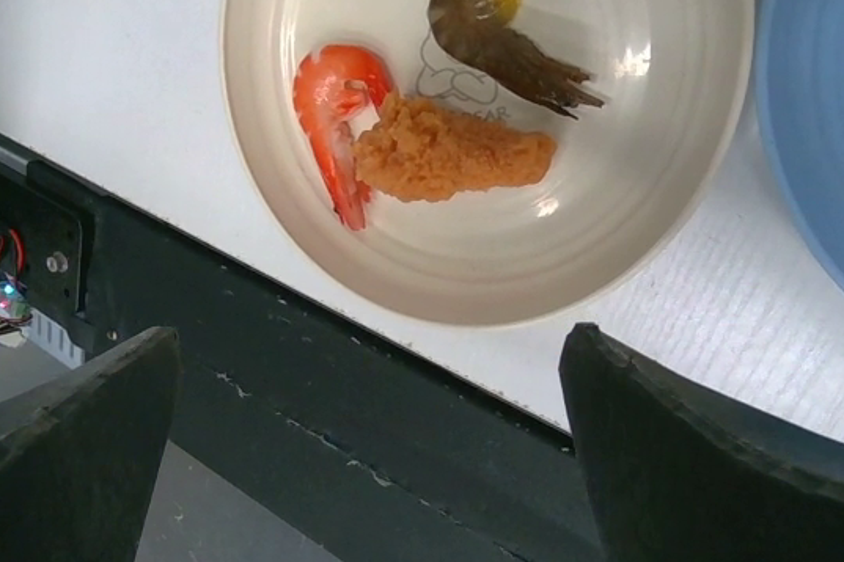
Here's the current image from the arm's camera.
In the camera's image, would moving the dark brown shrimp at x=475, y=3 straight to the left head it toward the red shrimp at x=340, y=82?
A. no
B. yes
B

Rotate this picture by 180°. Which side is the red shrimp at x=340, y=82 on relative to the dark brown shrimp at x=475, y=3, left or right?
A. left
B. right
B

